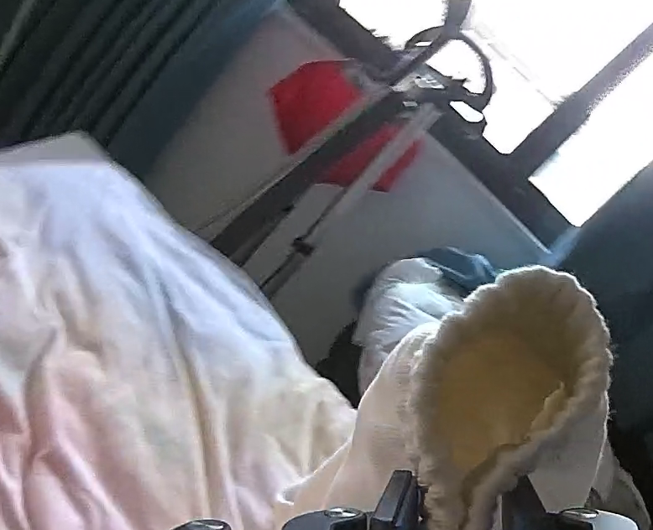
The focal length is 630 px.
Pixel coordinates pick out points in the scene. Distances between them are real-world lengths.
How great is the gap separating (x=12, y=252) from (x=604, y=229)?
1346 millimetres

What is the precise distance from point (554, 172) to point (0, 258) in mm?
1596

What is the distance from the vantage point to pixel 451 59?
4.164ft

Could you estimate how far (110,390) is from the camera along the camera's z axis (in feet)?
1.287

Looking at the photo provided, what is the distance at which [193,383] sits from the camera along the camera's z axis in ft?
1.511

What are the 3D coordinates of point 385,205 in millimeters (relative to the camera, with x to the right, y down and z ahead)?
(148, -151, 1605)

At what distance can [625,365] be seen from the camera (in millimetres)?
1563

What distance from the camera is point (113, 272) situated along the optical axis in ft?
1.582

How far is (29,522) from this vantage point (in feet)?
0.916

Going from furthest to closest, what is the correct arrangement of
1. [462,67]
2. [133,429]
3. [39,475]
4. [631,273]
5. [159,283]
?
1. [631,273]
2. [462,67]
3. [159,283]
4. [133,429]
5. [39,475]

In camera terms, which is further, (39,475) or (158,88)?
(158,88)

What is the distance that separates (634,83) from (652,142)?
0.185 meters

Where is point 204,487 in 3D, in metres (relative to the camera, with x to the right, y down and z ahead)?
(-0.085, 0.144, 0.395)

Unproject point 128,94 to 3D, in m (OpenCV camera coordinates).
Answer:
(-0.536, -0.454, 1.575)

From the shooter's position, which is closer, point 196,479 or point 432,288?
point 196,479

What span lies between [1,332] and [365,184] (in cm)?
104.2

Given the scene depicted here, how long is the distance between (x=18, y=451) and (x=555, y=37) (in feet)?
5.729

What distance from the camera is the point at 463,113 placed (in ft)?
3.925

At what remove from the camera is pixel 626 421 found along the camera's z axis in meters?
1.593

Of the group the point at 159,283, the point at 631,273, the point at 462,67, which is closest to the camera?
the point at 159,283

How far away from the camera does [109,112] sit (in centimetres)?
159.4

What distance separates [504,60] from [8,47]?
1390mm

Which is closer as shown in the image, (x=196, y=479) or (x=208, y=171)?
(x=196, y=479)
